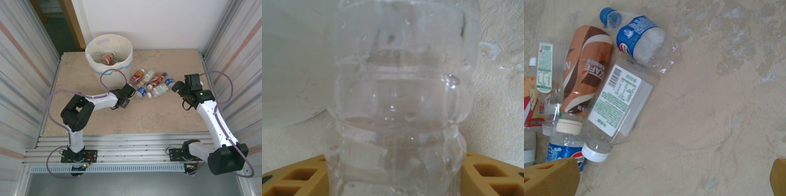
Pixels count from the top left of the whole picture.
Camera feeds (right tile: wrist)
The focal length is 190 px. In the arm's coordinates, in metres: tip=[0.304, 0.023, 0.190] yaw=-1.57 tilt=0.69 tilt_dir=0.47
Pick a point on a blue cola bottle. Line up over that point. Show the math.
Blue cola bottle: at (564, 150)
Going straight down, the gripper lands at: (722, 139)
Gap right in the image: about -0.225 m
Gap up in the image: about -0.019 m
Image right, in the arm's axes = (cos(yaw), sin(yaw)) = (cos(-1.57), sin(-1.57)) = (0.001, -1.000)
Image up, in the arm's axes = (-sin(yaw), cos(yaw)) = (1.000, 0.001)
Move = gap right * image right + gap up * image up = -0.225 * (0.001, -1.000) + (-0.019) * (1.000, 0.001) = (-0.019, 0.225) m
Target = tip + move = (0.304, 0.023) + (-0.019, 0.225) = (0.285, 0.248) m
Length of the move = sqrt((-0.019)^2 + 0.225^2) = 0.226 m
Lined up before the move (within 0.02 m)? 0.226 >= 0.02, so no
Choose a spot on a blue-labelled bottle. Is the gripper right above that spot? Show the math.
Blue-labelled bottle: at (637, 35)
Going straight down, the gripper lands at: (722, 139)
Gap right in the image: about -0.102 m
Gap up in the image: about 0.141 m
Image right, in the arm's axes = (cos(yaw), sin(yaw)) = (cos(-1.57), sin(-1.57)) = (0.001, -1.000)
Image up, in the arm's axes = (-sin(yaw), cos(yaw)) = (1.000, 0.001)
Move = gap right * image right + gap up * image up = -0.102 * (0.001, -1.000) + 0.141 * (1.000, 0.001) = (0.141, 0.102) m
Target = tip + move = (0.304, 0.023) + (0.141, 0.102) = (0.445, 0.125) m
Length of the move = sqrt(0.141^2 + 0.102^2) = 0.174 m
Lined up (within 0.02 m)? 0.174 >= 0.02, so no
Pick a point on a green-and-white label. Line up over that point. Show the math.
Green-and-white label: at (618, 104)
Going straight down, the gripper lands at: (722, 139)
Gap right in the image: about -0.137 m
Gap up in the image: about 0.049 m
Image right, in the arm's axes = (cos(yaw), sin(yaw)) = (cos(-1.57), sin(-1.57)) = (0.001, -1.000)
Image up, in the arm's axes = (-sin(yaw), cos(yaw)) = (1.000, 0.001)
Move = gap right * image right + gap up * image up = -0.137 * (0.001, -1.000) + 0.049 * (1.000, 0.001) = (0.049, 0.137) m
Target = tip + move = (0.304, 0.023) + (0.049, 0.137) = (0.353, 0.160) m
Length of the move = sqrt(0.049^2 + 0.137^2) = 0.145 m
Lined up before the move (within 0.02 m)? 0.145 >= 0.02, so no
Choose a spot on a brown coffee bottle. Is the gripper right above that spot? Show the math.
Brown coffee bottle: at (586, 74)
Going straight down, the gripper lands at: (722, 139)
Gap right in the image: about -0.178 m
Gap up in the image: about 0.090 m
Image right, in the arm's axes = (cos(yaw), sin(yaw)) = (cos(-1.57), sin(-1.57)) = (0.001, -1.000)
Image up, in the arm's axes = (-sin(yaw), cos(yaw)) = (1.000, 0.001)
Move = gap right * image right + gap up * image up = -0.178 * (0.001, -1.000) + 0.090 * (1.000, 0.001) = (0.090, 0.178) m
Target = tip + move = (0.304, 0.023) + (0.090, 0.178) = (0.394, 0.201) m
Length of the move = sqrt(0.090^2 + 0.178^2) = 0.199 m
Lined up (within 0.02 m)? 0.199 >= 0.02, so no
